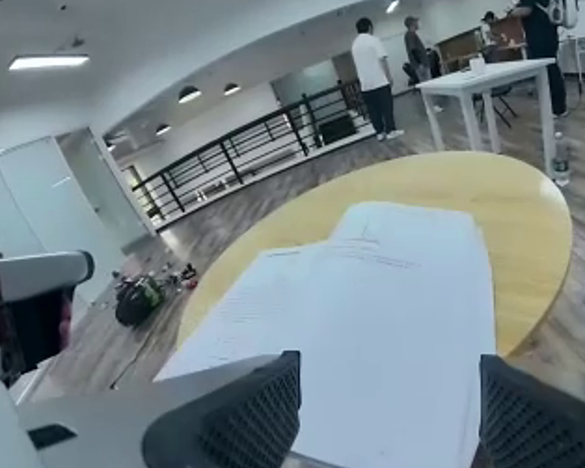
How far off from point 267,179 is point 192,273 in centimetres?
252.0

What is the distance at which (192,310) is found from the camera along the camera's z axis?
46.4cm

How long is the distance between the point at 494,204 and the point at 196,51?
5077mm

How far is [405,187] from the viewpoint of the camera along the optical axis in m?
0.465

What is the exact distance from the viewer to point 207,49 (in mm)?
4073

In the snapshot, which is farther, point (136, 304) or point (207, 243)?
point (207, 243)

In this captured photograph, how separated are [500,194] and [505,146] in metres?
2.409

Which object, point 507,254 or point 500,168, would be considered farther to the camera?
point 500,168

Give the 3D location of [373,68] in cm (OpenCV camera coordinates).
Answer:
(94.4, -217.4, 321.7)

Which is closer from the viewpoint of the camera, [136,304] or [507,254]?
[507,254]

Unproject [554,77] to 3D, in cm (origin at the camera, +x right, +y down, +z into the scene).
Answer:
(244.0, -158.7, 171.9)

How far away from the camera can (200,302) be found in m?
0.472

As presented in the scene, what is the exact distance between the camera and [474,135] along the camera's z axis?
121.9 centimetres

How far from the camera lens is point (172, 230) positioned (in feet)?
16.396

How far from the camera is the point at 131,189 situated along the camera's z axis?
5.180m

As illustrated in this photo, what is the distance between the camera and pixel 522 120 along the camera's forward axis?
2256 millimetres

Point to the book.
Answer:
(379, 319)

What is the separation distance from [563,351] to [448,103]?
498.4cm
